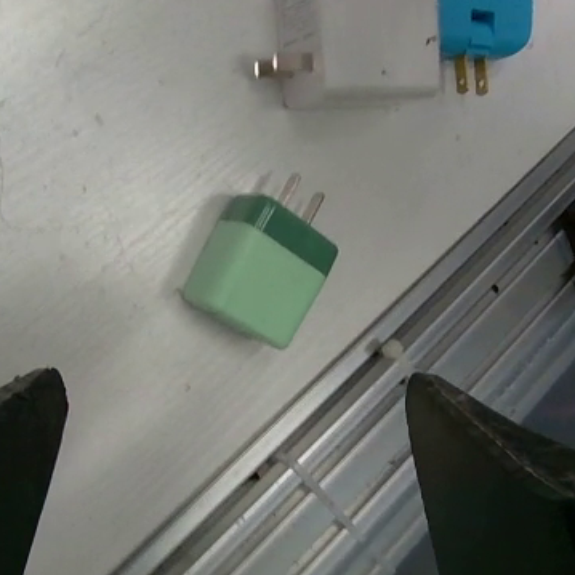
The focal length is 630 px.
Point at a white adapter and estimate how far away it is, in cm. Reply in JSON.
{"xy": [354, 5], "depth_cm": 22.1}
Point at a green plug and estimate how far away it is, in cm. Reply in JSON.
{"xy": [261, 266], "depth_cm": 22.0}
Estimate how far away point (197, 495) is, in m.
0.25
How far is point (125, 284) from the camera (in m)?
0.22
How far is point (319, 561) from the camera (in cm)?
29.1
